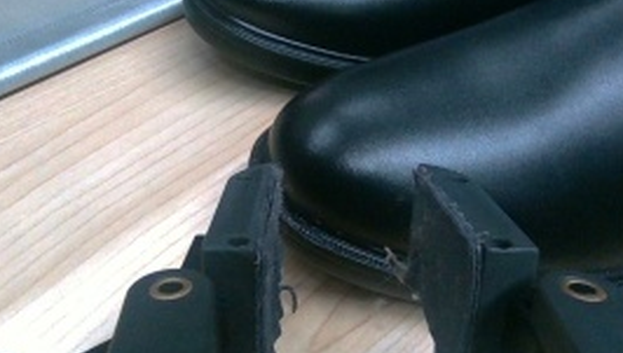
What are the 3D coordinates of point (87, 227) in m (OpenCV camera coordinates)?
(-0.076, 0.018, 0.170)

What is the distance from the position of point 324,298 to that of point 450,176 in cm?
7.6

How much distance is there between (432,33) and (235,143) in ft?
0.291

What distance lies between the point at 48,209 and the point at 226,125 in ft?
0.239

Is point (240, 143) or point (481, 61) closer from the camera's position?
point (481, 61)

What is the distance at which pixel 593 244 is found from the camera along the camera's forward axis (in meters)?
0.150

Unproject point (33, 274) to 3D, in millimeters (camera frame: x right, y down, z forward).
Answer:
(-88, 31, 157)

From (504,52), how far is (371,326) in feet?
0.323

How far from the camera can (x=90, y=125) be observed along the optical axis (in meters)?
0.196

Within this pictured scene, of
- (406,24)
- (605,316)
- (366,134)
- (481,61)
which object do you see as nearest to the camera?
(605,316)

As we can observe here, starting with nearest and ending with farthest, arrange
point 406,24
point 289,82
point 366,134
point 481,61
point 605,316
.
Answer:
point 605,316 < point 366,134 < point 481,61 < point 406,24 < point 289,82

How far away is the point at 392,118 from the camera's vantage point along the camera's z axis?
5.82 inches

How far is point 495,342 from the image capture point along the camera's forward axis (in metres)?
0.080

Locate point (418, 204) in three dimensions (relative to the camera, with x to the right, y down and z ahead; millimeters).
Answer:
(23, 6, 109)

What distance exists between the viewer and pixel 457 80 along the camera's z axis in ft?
0.525

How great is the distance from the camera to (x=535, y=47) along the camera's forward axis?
167mm

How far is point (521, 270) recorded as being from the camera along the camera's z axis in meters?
0.076

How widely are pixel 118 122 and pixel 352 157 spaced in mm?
108

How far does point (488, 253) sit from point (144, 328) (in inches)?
1.96

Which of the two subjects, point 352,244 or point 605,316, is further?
point 352,244

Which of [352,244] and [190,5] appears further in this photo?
[190,5]

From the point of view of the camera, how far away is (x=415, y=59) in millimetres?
170

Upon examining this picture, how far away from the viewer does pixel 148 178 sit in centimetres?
18.5
